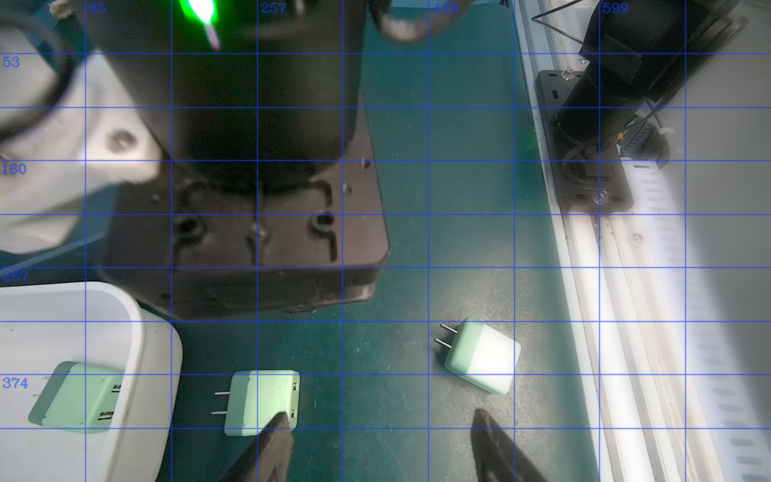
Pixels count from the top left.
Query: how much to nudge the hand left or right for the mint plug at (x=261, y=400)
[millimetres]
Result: 84 millimetres left
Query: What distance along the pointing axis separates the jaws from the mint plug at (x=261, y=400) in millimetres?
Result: 65 millimetres
